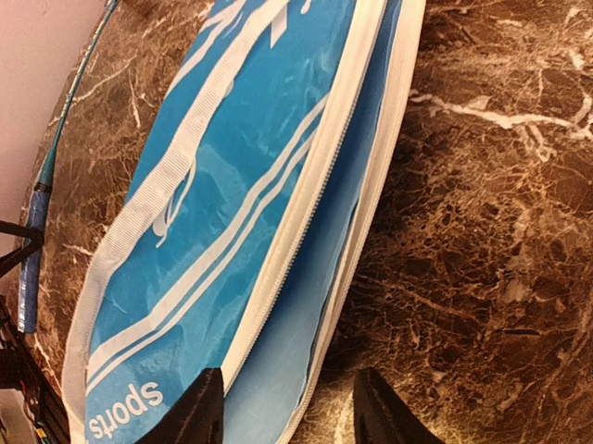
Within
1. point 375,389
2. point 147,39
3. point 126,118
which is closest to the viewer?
point 375,389

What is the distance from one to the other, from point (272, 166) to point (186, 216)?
0.062 metres

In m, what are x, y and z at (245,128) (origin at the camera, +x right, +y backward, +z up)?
(-0.020, -0.143, 0.044)

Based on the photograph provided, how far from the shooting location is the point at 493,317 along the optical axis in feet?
0.383

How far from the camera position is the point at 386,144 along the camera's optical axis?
115mm

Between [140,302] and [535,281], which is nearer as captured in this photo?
[535,281]

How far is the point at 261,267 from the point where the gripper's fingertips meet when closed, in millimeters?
52

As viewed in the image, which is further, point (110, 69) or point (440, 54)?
point (110, 69)

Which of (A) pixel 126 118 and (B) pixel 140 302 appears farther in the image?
(A) pixel 126 118

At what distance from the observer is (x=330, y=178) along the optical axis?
120mm

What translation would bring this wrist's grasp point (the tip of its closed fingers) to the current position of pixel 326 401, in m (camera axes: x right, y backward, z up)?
(0.019, -0.049, -0.039)

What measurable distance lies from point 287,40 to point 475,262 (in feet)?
0.434

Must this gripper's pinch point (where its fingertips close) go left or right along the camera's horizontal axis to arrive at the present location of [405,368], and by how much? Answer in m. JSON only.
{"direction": "right", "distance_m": 0.054}

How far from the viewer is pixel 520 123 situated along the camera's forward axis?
0.411 feet

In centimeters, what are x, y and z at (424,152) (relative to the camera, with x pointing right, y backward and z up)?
(6.9, -14.7, 3.6)

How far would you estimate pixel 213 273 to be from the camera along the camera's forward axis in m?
0.153

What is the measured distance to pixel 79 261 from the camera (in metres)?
0.281

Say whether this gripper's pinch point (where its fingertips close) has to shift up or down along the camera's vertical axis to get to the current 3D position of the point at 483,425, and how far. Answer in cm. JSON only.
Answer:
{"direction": "down", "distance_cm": 4.1}

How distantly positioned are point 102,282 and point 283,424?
13.9 centimetres

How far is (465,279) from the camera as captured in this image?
0.416ft

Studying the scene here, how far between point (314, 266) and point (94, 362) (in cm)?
16.0

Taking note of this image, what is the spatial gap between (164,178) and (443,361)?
17.4cm

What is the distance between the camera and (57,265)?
308mm

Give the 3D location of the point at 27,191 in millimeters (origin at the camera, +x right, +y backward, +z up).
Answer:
(-469, -436, 55)

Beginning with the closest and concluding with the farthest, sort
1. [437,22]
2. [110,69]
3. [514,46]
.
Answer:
[514,46]
[437,22]
[110,69]

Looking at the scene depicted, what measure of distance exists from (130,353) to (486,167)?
218 mm

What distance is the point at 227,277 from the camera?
14.8 cm
